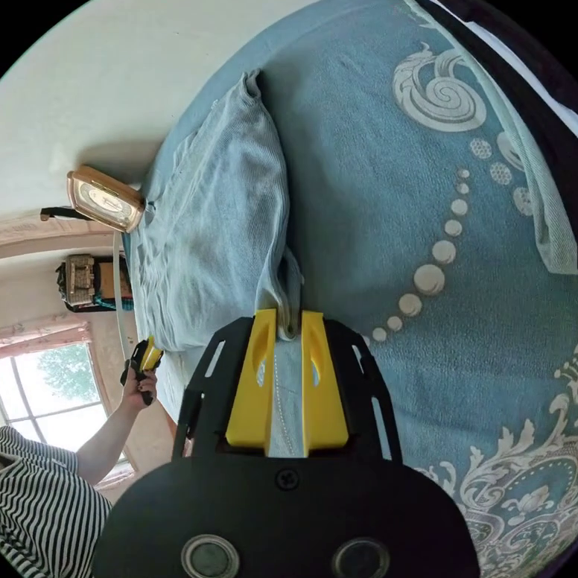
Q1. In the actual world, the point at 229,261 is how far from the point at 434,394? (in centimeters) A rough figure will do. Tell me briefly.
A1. Straight line: 37 centimeters.

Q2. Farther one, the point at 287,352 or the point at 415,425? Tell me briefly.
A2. The point at 287,352, it's more distant.

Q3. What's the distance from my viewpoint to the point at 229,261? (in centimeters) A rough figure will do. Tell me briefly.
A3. Roughly 38 centimeters from the viewpoint.

